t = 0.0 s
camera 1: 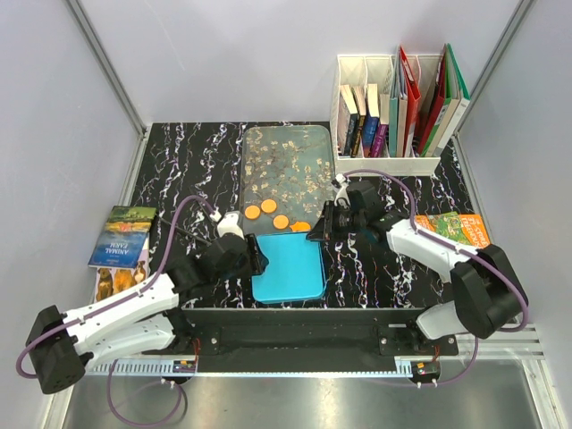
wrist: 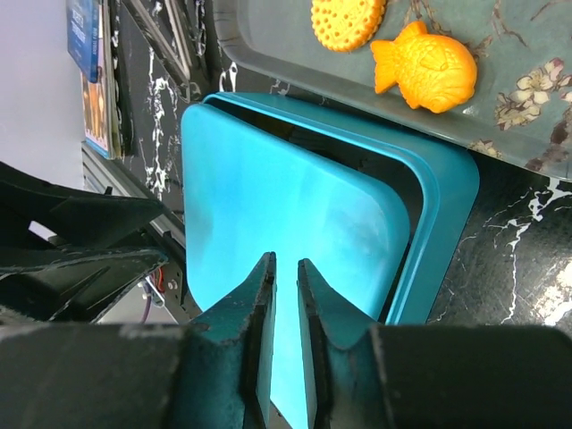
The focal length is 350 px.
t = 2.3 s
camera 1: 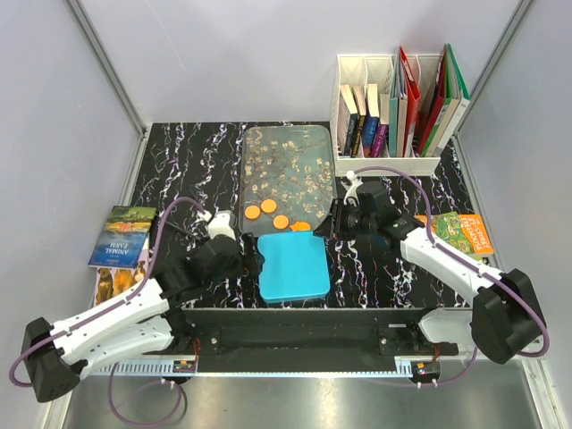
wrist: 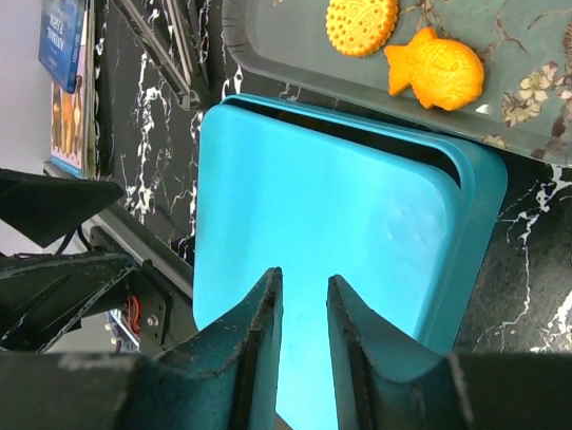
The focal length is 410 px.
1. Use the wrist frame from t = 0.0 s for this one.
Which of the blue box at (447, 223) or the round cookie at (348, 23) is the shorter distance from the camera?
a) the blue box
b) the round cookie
a
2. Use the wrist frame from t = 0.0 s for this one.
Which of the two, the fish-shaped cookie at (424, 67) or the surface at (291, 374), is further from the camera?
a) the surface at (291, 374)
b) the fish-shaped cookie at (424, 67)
a
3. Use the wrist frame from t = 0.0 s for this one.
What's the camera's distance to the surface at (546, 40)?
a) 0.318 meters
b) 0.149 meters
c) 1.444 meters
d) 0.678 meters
b
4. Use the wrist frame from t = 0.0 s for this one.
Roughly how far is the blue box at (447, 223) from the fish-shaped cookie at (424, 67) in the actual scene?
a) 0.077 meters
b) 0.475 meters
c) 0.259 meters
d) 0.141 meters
a
